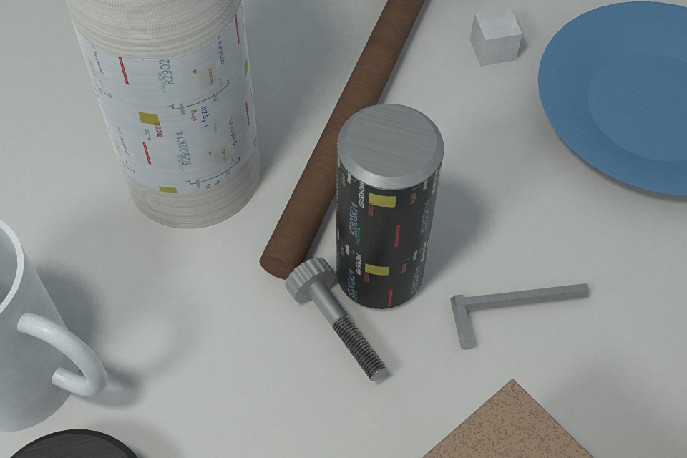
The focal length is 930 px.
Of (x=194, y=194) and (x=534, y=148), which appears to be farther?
(x=534, y=148)

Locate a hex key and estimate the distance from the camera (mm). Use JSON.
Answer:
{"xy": [504, 300], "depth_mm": 552}

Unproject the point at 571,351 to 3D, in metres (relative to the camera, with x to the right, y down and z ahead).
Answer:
(0.134, 0.071, 0.543)

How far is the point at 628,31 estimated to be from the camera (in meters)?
0.67

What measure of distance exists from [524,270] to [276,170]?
173 mm

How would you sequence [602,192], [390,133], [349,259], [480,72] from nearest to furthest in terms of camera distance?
1. [390,133]
2. [349,259]
3. [602,192]
4. [480,72]

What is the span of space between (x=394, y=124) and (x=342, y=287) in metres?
0.13

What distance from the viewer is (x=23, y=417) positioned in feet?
1.65

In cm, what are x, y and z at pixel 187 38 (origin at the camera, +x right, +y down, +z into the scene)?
(-7.6, -9.2, 44.9)

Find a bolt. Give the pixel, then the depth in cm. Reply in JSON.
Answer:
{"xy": [317, 290], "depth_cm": 54.0}

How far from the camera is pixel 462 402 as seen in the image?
525 millimetres

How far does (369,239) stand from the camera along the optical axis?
19.18 inches

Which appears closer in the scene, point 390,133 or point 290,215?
point 390,133

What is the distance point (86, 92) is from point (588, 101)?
1.141 feet

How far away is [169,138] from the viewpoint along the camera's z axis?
1.664 feet

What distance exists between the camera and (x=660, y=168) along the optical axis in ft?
1.98

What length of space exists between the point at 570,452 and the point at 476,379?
124 mm

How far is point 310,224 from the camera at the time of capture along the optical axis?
0.56 metres

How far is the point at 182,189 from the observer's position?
0.55 metres
